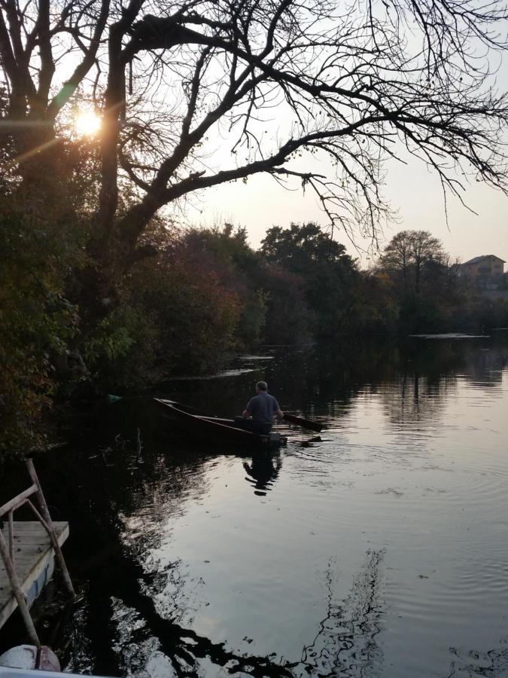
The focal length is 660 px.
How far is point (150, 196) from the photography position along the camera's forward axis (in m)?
10.5

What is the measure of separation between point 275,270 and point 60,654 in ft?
218

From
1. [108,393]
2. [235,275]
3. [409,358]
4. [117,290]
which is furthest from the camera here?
[235,275]

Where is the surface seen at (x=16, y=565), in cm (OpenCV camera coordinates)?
(-257, 245, 719)

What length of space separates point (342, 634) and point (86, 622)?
9.04ft

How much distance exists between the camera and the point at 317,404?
25375 millimetres

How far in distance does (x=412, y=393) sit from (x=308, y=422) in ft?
36.1

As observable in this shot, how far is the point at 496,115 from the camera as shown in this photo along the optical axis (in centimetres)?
805

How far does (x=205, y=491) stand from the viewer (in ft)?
43.0

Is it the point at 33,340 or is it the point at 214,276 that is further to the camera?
the point at 214,276

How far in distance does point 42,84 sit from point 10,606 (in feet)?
31.7

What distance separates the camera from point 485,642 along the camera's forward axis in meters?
6.72

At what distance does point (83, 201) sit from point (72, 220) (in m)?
4.88

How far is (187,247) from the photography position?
47.2m

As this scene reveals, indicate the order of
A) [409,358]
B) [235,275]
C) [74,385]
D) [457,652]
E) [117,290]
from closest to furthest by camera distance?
[457,652], [117,290], [74,385], [409,358], [235,275]

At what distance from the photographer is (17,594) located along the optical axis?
596cm

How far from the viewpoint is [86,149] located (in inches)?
598

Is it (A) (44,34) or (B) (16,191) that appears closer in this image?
(B) (16,191)

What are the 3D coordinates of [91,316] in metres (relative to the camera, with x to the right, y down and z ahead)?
(-2.74, -0.39, 11.19)

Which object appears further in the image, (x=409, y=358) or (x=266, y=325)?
(x=266, y=325)

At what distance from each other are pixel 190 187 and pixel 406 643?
7.24m

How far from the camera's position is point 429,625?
710 cm

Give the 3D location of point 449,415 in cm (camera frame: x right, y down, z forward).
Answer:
(641, 250, 2175)
